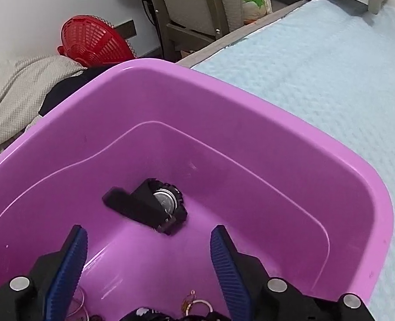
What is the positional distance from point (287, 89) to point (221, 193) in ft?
0.90

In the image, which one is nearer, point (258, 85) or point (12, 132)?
point (258, 85)

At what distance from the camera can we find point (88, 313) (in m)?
0.26

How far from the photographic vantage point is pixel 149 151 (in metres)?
0.28

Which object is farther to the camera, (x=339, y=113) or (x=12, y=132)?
(x=12, y=132)

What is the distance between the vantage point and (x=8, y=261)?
201mm

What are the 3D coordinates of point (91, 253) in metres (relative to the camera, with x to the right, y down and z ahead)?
(-0.128, 0.116, 0.296)

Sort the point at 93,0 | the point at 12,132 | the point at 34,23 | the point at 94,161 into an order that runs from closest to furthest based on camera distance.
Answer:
the point at 94,161 < the point at 12,132 < the point at 34,23 < the point at 93,0

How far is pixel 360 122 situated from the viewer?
0.40m

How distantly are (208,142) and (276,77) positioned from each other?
302 millimetres

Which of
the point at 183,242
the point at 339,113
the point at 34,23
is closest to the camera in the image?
the point at 183,242

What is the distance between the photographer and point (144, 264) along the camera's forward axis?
0.959 ft

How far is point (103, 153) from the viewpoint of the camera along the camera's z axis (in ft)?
0.80

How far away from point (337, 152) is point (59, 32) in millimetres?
1172

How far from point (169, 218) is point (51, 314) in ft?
0.76

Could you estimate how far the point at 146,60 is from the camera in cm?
21.7

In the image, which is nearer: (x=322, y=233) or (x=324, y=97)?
(x=322, y=233)

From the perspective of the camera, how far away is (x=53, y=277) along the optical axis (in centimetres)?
7.6

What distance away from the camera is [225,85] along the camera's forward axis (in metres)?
0.19

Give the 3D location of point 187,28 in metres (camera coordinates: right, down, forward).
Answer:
(-0.018, -0.451, 0.834)

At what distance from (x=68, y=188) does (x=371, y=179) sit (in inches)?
9.70

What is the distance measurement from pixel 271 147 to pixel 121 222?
0.21 metres

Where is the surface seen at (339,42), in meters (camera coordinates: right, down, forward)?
(0.360, -0.283, 0.538)
